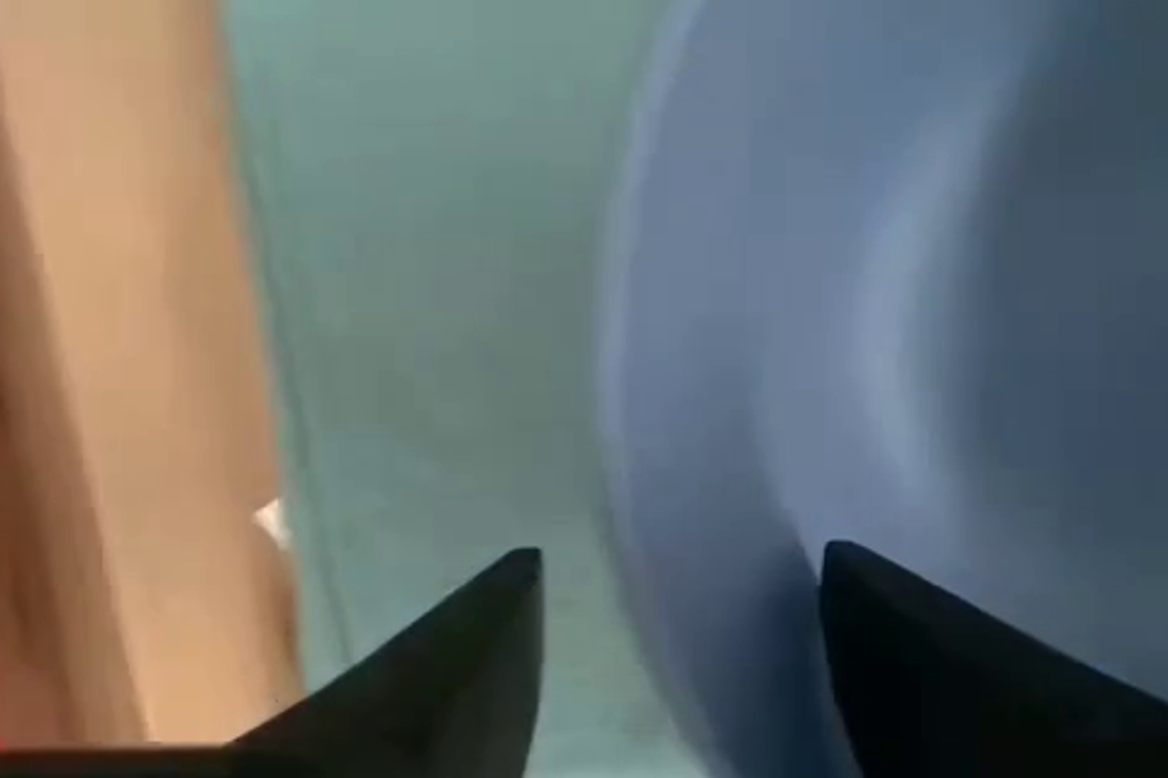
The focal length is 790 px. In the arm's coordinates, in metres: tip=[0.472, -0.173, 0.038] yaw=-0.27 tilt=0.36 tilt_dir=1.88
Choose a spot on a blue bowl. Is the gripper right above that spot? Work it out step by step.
Blue bowl: at (1030, 367)
Where the gripper would land: (680, 576)
Error right in the image ≈ 0.052 m
Error up in the image ≈ 0.030 m
Image right, in the arm's axes = (cos(yaw), sin(yaw)) = (cos(-0.27), sin(-0.27)) = (0.964, -0.267)
Image up, in the arm's axes = (-sin(yaw), cos(yaw)) = (0.267, 0.964)
Move = error right × image right + error up × image up = 0.052 × (0.964, -0.267) + 0.030 × (0.267, 0.964) = (0.058, 0.015) m
Goal = tip + move = (0.472, -0.173) + (0.058, 0.015) = (0.530, -0.158) m
Distance to move = √(0.058² + 0.015²) = 0.060 m
Lined up (within 0.02 m)? 0.060 ≥ 0.02, so no
